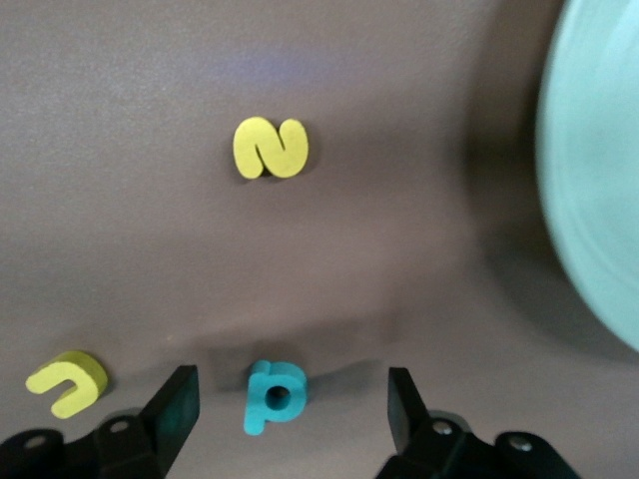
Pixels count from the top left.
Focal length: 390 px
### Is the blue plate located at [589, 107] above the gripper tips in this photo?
Yes.

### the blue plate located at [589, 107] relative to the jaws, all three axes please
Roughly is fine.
4 in right, then 4 in up, then 1 in back.

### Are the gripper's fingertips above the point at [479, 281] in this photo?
No.

